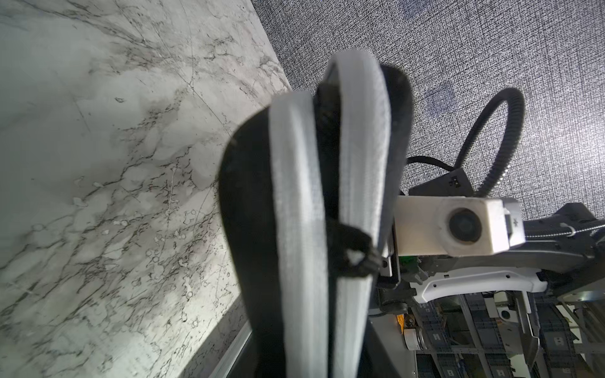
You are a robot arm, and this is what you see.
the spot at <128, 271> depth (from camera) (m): 0.179
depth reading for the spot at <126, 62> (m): 0.232
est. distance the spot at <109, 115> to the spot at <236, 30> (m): 0.353
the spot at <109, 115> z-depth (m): 0.202
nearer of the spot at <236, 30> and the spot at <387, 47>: spot at <236, 30>
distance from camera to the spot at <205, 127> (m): 0.298
